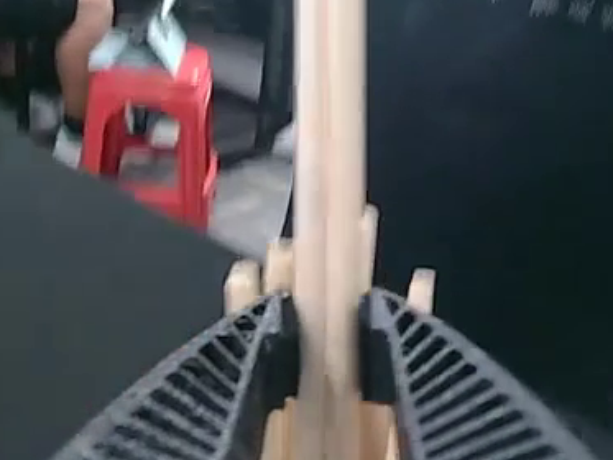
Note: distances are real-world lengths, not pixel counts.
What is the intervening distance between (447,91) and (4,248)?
344 mm

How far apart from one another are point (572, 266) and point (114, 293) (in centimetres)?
38.5

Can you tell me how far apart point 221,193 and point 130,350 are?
1255mm

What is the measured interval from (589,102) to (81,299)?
14.80 inches

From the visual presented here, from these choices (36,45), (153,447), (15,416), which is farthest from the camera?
(36,45)

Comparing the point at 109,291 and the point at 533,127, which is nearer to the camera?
the point at 109,291

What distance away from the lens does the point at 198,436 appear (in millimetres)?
95

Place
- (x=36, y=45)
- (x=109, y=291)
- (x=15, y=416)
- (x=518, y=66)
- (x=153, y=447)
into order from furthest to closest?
(x=36, y=45) > (x=518, y=66) > (x=109, y=291) > (x=15, y=416) > (x=153, y=447)

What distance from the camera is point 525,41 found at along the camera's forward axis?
0.538 m

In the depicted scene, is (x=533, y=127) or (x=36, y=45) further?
(x=36, y=45)

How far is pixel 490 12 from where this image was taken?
541mm

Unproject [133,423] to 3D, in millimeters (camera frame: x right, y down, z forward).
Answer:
(-21, 24, 97)

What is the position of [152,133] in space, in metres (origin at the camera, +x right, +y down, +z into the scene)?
(-0.316, -0.198, 1.548)

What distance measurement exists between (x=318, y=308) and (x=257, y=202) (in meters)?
1.477

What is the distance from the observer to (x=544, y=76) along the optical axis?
545mm

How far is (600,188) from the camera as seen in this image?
568 mm

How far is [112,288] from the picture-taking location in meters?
0.413

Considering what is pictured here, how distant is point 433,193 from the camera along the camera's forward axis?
2.133 feet

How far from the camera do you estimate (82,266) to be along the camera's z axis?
42.7 cm

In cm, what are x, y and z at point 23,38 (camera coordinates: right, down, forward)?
(-54.2, -37.0, 146.5)

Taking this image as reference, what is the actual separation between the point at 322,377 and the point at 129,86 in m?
1.275

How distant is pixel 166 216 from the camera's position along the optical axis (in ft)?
1.565

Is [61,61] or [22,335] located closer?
[22,335]
